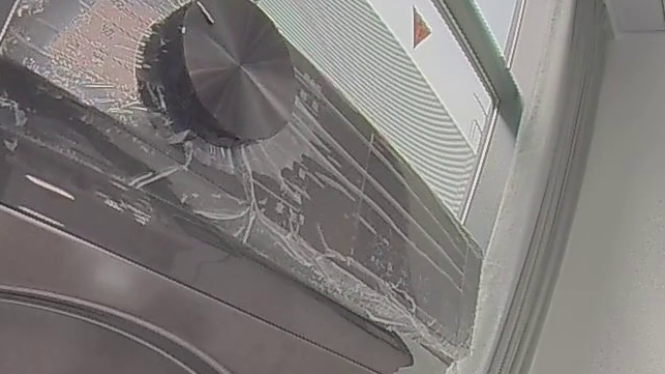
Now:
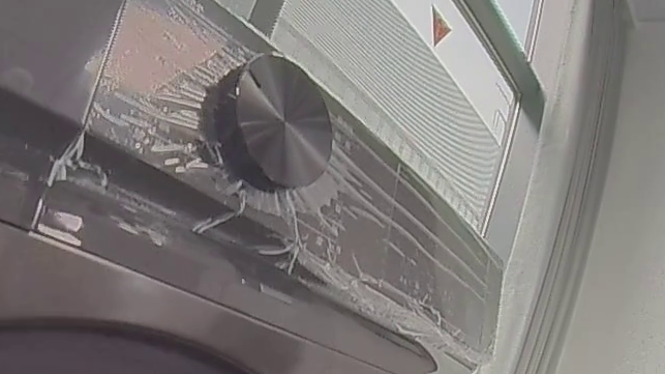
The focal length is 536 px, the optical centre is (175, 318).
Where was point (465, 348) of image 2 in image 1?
[442, 341]
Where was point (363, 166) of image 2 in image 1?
[331, 130]
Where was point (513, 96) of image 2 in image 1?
[490, 102]
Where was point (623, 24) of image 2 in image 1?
[601, 35]
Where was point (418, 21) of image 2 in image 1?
[396, 24]
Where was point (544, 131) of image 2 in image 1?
[521, 137]
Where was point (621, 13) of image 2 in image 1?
[600, 25]
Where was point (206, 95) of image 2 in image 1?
[149, 32]
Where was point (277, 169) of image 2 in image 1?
[231, 118]
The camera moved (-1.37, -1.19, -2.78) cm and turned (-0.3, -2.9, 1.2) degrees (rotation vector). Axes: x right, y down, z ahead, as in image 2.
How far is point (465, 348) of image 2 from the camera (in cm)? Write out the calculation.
Same point in image 1: (442, 341)
Lens distortion: too large to triangulate
Depth ≈ 36.2 cm
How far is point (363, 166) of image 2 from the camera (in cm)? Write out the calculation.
Same point in image 1: (331, 130)
Lens distortion: too large to triangulate
Depth ≈ 27.2 cm
